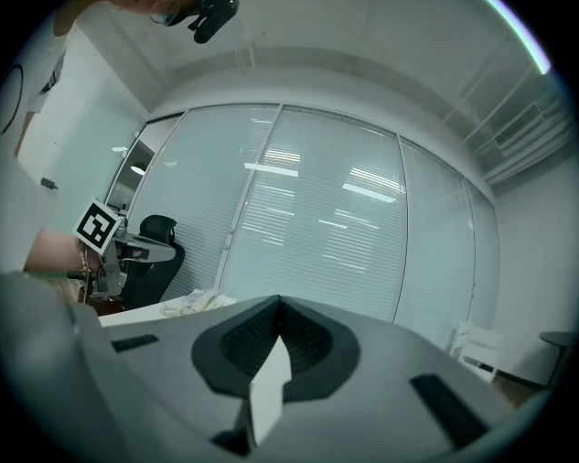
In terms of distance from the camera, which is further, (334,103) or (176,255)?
(334,103)

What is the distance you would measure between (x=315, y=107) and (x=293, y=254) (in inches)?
50.82

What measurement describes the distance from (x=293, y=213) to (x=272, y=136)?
646 millimetres

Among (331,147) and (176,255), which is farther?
(331,147)

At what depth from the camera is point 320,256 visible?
0.752 m

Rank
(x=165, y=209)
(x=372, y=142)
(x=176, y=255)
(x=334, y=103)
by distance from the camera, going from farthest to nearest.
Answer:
(x=334, y=103) > (x=372, y=142) > (x=165, y=209) > (x=176, y=255)

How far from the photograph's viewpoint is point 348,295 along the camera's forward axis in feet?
2.317

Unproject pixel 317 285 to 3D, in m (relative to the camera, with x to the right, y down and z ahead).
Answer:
(0.155, 0.297, 0.719)

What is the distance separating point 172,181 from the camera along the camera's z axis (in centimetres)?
86.0

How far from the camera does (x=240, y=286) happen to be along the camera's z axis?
0.716m

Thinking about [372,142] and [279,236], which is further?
[372,142]

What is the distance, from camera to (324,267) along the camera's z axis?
739 mm

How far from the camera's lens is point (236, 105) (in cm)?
102.1

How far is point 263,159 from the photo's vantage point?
87.9cm

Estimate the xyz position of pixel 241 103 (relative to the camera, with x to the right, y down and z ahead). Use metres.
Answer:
(-0.471, -1.252, 1.018)

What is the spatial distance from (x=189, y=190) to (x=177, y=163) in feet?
1.172

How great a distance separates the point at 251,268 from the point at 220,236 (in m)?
0.272

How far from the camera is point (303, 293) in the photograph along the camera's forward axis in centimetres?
71.1

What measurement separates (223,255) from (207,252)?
0.121m

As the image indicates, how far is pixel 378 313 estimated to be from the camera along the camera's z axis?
679 millimetres

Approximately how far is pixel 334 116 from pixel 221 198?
1176mm

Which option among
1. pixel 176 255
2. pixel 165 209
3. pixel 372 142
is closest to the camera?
pixel 176 255

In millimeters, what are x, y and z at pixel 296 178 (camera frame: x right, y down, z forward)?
(47, -336, 849)
